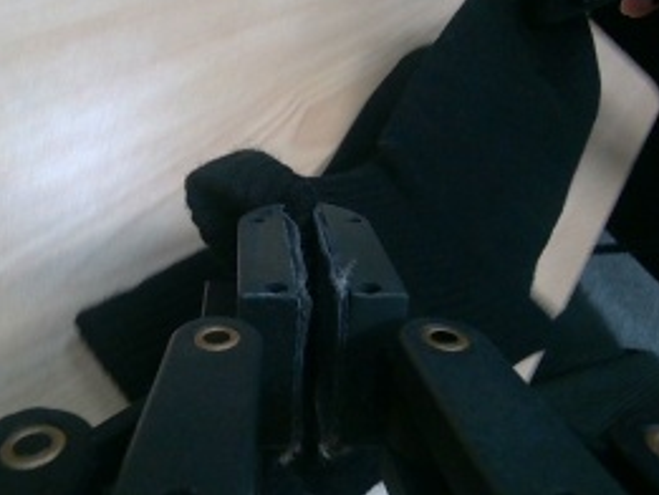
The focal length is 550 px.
In terms of distance from the camera, does the point at 309,117 exceed the point at 3,253? Reply YES or NO. Answer: YES
Please tell me the depth of the cloth located at 473,160 as seen from the camera. Answer: approximately 24.8 centimetres
Distance of the cloth located at 473,160 relative to the point at 84,309? Answer: approximately 17.5 centimetres
How far is the point at 84,309 from me, looking through this camera? Answer: approximately 14.1 centimetres
What's the camera's distance to the point at 296,147? Answer: approximately 21.8 centimetres
